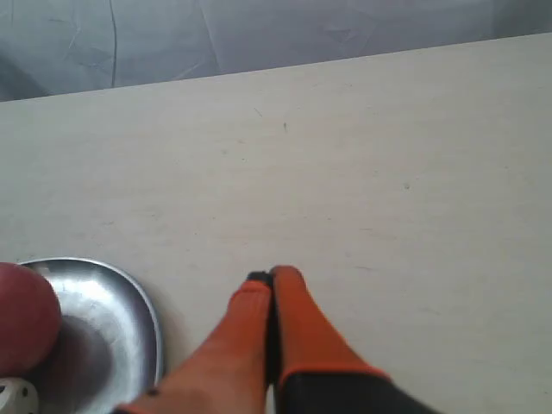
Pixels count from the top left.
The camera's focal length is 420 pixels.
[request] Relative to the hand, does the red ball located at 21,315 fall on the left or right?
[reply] left
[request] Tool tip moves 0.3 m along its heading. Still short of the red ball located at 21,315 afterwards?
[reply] no
